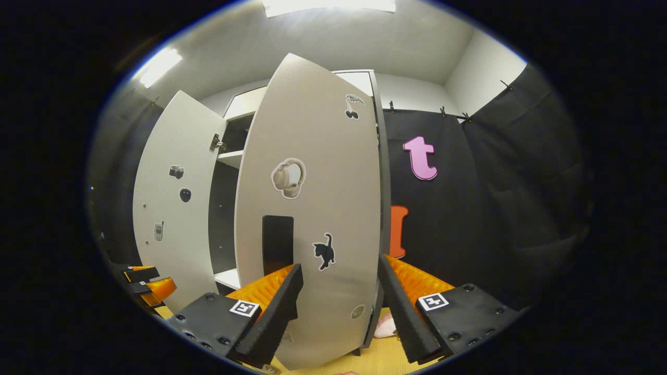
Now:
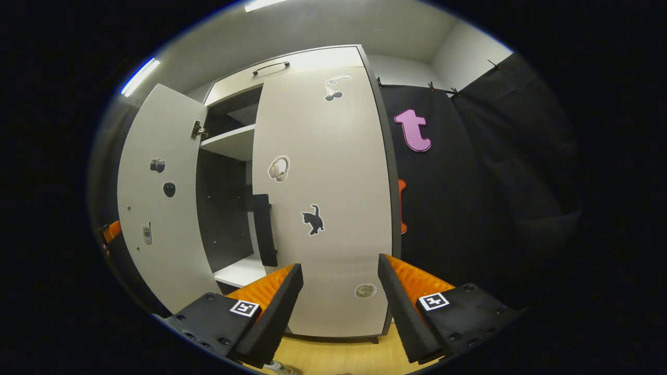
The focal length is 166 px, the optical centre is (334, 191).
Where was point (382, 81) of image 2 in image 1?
[395, 105]
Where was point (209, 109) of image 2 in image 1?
[228, 123]
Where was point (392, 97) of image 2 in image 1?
[403, 123]
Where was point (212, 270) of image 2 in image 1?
[214, 271]
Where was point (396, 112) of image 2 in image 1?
[405, 139]
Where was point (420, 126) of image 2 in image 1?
[427, 154]
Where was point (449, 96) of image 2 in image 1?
[460, 121]
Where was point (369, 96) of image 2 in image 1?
[375, 129]
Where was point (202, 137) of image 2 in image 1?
[220, 150]
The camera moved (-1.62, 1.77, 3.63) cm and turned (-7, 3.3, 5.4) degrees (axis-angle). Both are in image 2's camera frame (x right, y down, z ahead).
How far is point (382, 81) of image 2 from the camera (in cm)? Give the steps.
Match in image 1: (395, 105)
Lens distortion: too large to triangulate
Depth ≈ 80.2 cm
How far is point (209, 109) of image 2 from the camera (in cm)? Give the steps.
Match in image 1: (228, 123)
Lens distortion: too large to triangulate
Depth ≈ 36.0 cm
